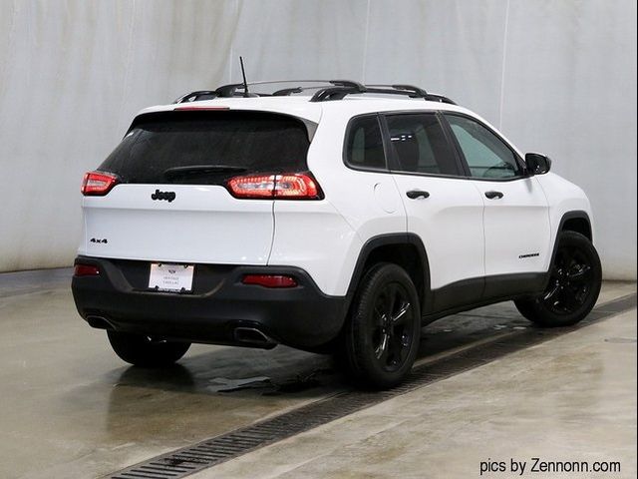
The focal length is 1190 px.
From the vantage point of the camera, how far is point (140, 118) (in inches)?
269

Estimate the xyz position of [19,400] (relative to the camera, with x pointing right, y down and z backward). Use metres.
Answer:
(-1.66, 0.89, -6.60)

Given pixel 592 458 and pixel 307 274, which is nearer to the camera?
pixel 592 458

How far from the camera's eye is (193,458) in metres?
5.42

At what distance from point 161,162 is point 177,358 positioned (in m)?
1.64

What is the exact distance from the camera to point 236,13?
13617 millimetres

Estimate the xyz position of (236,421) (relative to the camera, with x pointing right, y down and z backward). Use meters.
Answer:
(-0.42, 0.93, -6.09)

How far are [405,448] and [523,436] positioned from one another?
593 millimetres

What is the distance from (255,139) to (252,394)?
146 centimetres

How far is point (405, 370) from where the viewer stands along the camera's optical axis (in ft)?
22.5

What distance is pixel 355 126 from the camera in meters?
6.74

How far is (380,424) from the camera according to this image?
593cm

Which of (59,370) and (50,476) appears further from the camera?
(59,370)

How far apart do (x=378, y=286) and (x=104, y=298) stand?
4.95 ft

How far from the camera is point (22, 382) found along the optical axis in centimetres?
707

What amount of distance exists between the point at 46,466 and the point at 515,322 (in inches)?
192

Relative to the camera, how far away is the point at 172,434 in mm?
5848

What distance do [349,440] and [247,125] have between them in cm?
188

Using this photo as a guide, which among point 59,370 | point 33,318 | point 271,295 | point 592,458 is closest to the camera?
point 592,458

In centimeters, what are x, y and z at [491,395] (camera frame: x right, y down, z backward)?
(95, 86, -653)

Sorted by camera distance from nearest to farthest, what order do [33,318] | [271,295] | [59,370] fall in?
[271,295] → [59,370] → [33,318]

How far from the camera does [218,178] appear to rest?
6297mm

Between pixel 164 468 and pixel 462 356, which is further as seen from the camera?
pixel 462 356
